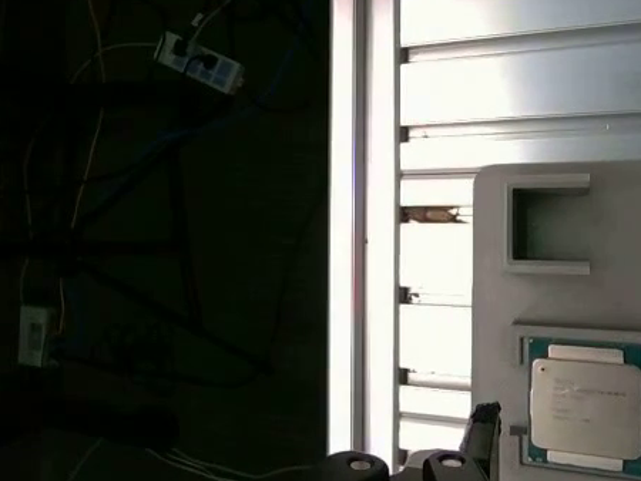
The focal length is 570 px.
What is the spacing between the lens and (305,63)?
43.47 inches

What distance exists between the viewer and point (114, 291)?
1269 mm

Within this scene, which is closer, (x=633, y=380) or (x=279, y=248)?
(x=633, y=380)

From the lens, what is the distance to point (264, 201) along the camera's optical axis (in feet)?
3.737

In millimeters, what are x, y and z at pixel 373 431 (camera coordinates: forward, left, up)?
(255, -24, -86)

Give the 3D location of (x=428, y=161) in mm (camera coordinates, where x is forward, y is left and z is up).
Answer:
(253, -49, 36)

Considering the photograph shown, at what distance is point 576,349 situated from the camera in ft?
0.722

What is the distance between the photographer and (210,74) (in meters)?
1.170

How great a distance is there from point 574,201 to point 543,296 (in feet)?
0.136

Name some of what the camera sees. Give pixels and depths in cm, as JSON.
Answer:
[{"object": "cpu", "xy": [584, 397], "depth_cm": 21.7}]

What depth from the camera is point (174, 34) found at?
119.6 centimetres

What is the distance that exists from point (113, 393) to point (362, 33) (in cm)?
120.3

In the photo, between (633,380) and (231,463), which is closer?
(633,380)

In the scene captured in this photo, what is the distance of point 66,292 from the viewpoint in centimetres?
131.1

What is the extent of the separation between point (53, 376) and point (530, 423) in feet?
4.343

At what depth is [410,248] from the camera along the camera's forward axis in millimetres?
256

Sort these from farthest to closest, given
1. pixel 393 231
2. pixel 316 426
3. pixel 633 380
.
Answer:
pixel 316 426, pixel 393 231, pixel 633 380

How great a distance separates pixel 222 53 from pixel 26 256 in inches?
26.53
